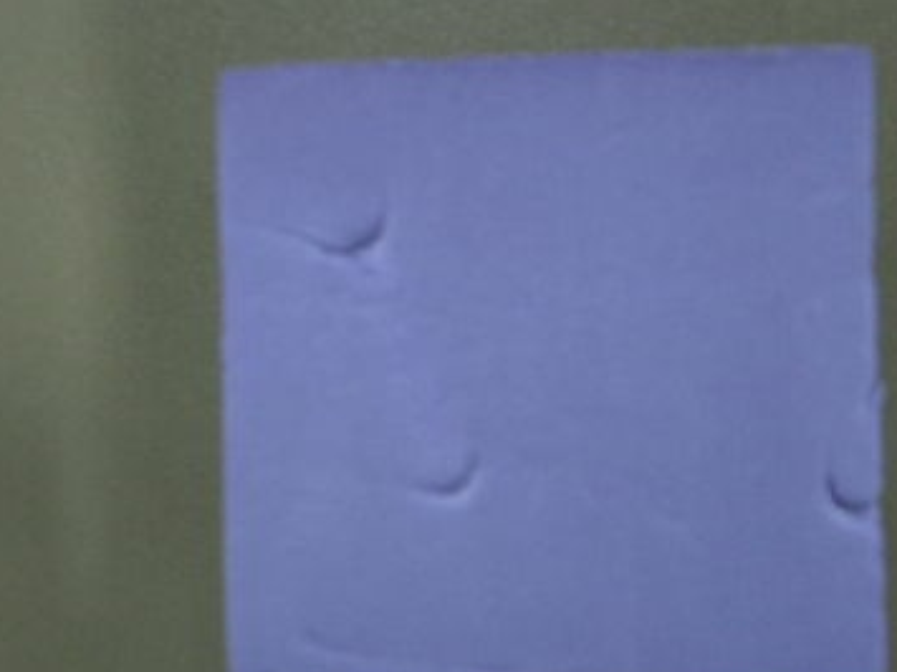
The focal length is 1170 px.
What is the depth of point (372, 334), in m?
0.11
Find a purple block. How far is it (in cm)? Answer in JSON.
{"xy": [554, 395], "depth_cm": 11.0}
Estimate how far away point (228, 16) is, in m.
0.17
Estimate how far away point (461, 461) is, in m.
0.11
